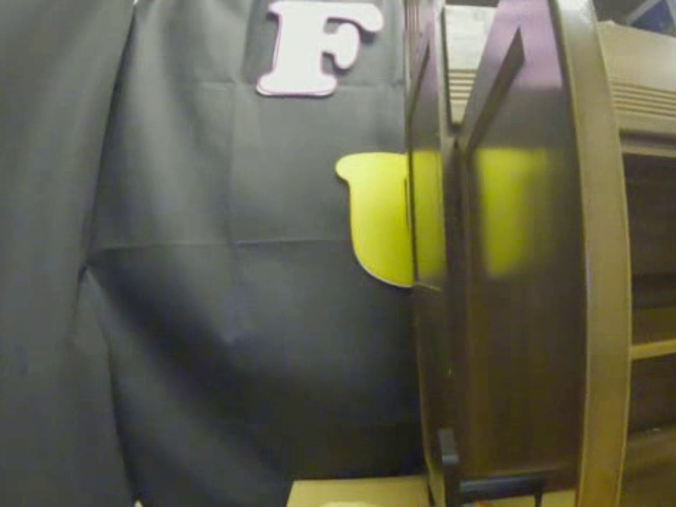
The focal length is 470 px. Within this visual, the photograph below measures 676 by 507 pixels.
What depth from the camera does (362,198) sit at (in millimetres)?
426

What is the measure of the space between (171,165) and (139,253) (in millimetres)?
103

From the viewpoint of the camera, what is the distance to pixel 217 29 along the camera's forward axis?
1.476ft

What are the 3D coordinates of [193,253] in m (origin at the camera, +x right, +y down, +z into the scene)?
(-0.143, -0.001, 0.436)

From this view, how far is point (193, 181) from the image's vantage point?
17.34 inches

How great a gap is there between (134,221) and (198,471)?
29.7 centimetres

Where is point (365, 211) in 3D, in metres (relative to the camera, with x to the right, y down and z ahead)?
(0.025, -0.044, 0.424)

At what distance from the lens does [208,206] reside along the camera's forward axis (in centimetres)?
43.9

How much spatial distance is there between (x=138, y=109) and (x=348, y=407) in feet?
1.356

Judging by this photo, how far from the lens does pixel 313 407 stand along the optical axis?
42.8 centimetres

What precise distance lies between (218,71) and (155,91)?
2.90 inches

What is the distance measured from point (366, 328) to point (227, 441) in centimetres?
19.8

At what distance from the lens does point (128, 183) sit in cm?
44.1

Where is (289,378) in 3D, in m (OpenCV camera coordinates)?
(-0.051, 0.136, 0.430)

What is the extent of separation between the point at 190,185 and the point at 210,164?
0.031m

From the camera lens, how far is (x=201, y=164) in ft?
1.447

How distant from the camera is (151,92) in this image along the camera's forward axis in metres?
0.446

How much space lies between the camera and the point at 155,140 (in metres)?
0.443
